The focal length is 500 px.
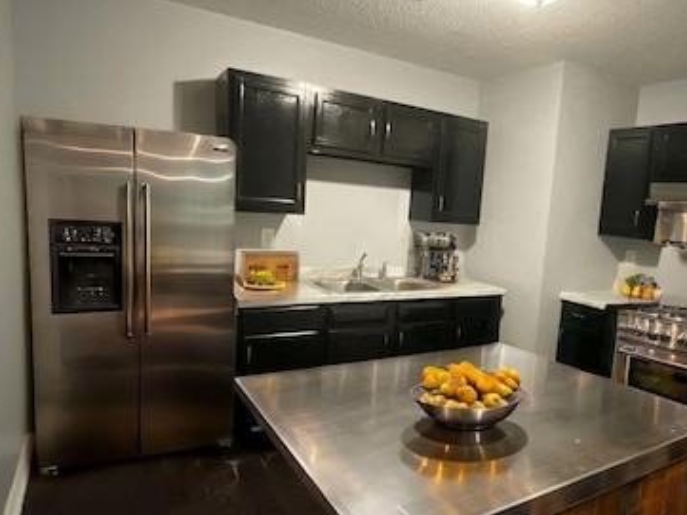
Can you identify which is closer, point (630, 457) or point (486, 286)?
point (630, 457)

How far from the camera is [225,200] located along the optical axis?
296 centimetres

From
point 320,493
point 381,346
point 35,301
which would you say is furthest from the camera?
point 381,346

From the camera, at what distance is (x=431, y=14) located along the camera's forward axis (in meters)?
2.85

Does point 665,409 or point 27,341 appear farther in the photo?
point 27,341

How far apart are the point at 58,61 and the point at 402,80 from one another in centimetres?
219

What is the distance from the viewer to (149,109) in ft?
10.7

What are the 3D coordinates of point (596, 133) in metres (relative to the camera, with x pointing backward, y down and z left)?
(-3.61, -0.96, -1.98)

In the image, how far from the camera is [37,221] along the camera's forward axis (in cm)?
270

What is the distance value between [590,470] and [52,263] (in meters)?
2.62

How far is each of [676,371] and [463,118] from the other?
236 cm

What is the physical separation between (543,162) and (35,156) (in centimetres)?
306

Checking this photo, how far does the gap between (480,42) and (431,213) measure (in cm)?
126

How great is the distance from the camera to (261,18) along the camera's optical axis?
10.8ft

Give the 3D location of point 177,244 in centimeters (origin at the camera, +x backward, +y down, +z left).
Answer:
(-290, -6, 85)

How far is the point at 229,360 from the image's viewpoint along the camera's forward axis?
306 centimetres

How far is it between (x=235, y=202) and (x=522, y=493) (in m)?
2.47

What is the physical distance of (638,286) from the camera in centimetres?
354

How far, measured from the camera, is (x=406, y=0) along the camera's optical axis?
2.72 metres

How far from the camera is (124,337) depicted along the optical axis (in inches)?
114

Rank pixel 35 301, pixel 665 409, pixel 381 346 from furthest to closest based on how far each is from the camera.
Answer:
pixel 381 346
pixel 35 301
pixel 665 409

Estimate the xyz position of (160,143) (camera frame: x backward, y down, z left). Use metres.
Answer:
(-2.79, -0.58, 0.90)

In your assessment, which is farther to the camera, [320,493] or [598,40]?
[598,40]
